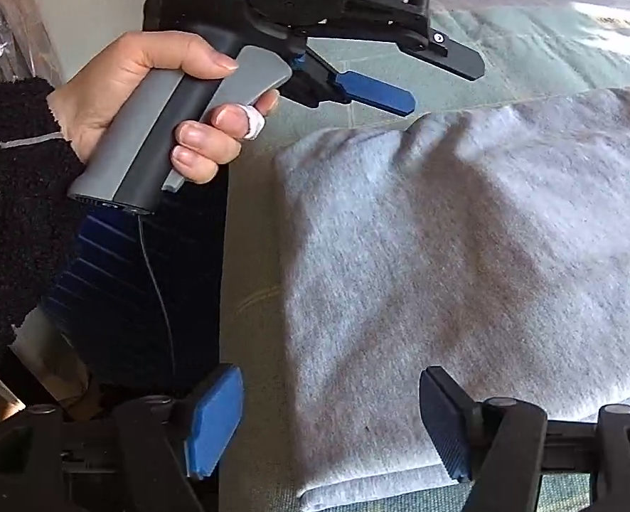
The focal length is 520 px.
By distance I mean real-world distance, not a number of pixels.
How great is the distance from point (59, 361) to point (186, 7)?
0.864 meters

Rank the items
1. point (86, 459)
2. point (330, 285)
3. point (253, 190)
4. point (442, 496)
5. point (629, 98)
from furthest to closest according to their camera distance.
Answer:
point (253, 190) → point (629, 98) → point (330, 285) → point (442, 496) → point (86, 459)

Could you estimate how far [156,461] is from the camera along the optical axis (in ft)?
0.247

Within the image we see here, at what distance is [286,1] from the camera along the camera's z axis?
0.769ft

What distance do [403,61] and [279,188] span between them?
260 millimetres

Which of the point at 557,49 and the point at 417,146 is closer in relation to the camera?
the point at 417,146

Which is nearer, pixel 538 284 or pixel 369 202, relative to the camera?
pixel 538 284

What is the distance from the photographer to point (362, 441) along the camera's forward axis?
0.196 m

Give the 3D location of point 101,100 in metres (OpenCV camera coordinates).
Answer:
(-0.105, -0.076, 0.239)

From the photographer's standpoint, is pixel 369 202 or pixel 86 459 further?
pixel 369 202

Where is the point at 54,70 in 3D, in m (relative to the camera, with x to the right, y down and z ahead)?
(-0.476, -0.336, 0.842)

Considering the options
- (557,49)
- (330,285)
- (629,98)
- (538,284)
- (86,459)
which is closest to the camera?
(86,459)

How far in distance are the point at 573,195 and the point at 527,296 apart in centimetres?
8.1

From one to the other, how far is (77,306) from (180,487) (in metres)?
0.723

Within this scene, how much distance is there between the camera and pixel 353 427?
7.97 inches

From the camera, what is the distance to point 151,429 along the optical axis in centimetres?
8.5

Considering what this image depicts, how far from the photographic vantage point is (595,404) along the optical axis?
17.8 cm

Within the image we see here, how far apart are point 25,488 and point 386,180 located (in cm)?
28.4

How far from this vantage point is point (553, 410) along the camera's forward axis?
0.591 ft

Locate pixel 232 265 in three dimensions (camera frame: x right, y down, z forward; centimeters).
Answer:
(-5.6, 0.7, 36.0)

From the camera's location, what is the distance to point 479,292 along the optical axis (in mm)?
231

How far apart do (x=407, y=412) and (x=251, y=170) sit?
27.5cm

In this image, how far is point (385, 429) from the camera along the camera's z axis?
0.197 m
